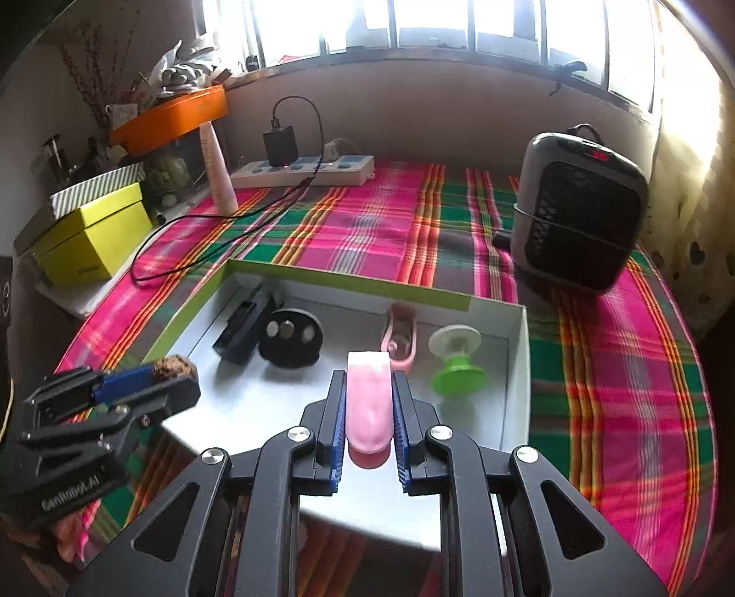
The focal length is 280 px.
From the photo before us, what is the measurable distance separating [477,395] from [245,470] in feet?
0.465

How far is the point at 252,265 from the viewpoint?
220 millimetres

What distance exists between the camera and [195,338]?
202 millimetres

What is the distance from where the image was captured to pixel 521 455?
0.207 ft

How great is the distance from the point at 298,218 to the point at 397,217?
119 millimetres

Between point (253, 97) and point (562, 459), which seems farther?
point (253, 97)

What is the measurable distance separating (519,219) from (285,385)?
22.3 centimetres

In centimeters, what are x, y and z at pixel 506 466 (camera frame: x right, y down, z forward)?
(4.1, 4.6, 6.5)

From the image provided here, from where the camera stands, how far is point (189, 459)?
0.143 meters

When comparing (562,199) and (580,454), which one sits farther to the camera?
(562,199)

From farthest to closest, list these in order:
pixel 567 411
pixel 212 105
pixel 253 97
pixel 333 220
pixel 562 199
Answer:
pixel 253 97 → pixel 212 105 → pixel 333 220 → pixel 562 199 → pixel 567 411

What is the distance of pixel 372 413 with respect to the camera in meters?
0.098

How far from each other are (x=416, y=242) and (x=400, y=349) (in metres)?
0.138

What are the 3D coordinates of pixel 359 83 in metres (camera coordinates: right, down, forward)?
(-0.009, -0.412, 0.400)

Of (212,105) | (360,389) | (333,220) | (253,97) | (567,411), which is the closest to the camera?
(360,389)

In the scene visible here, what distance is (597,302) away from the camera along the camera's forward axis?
20.2cm

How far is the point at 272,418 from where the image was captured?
16.2 cm

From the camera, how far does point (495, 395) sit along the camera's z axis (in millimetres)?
159

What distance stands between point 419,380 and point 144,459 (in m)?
0.211

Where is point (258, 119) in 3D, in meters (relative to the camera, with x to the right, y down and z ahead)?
(-0.227, -0.403, 0.477)

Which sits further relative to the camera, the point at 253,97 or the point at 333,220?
the point at 253,97

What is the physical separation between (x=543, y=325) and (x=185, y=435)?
0.916 ft

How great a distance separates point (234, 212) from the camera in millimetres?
372
